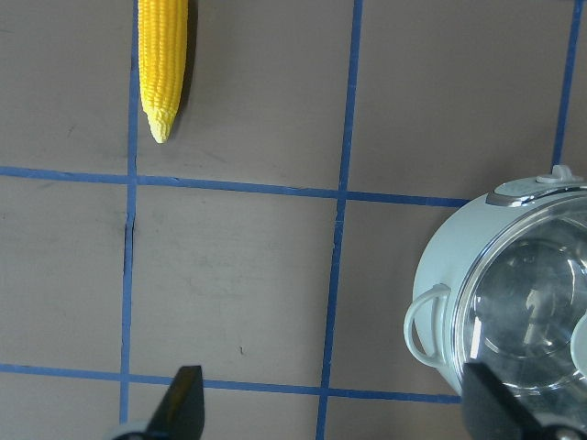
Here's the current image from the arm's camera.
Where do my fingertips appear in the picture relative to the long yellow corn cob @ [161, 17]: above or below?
below
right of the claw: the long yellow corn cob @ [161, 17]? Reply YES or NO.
NO
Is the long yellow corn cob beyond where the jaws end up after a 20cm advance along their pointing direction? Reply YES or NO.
YES
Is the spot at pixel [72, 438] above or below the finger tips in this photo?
below
